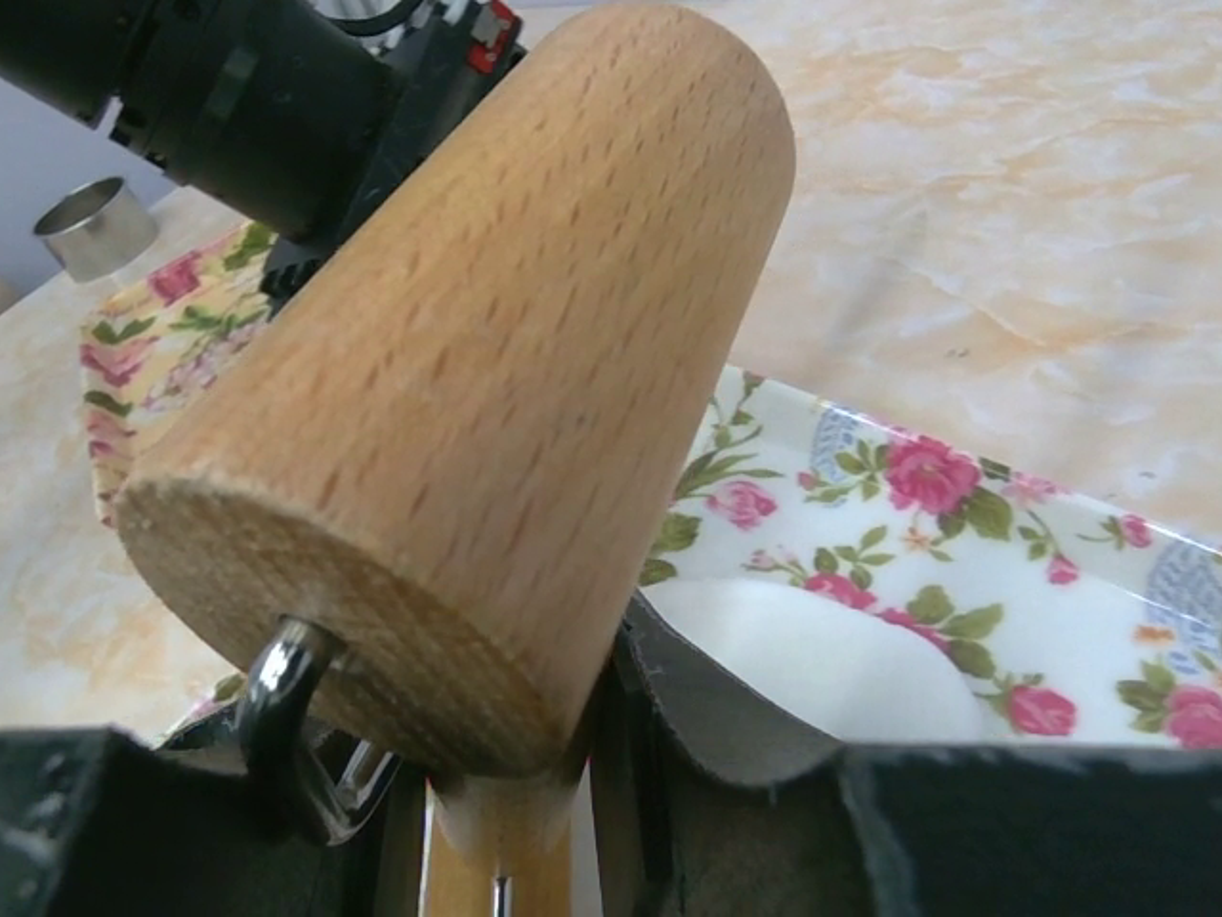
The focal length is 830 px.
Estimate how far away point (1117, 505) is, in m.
0.21
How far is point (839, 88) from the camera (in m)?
0.40
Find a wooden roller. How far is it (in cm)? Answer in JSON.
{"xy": [405, 486], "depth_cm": 7.4}
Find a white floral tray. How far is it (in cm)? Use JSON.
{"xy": [1119, 635], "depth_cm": 18.5}
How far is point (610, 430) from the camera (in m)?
0.09
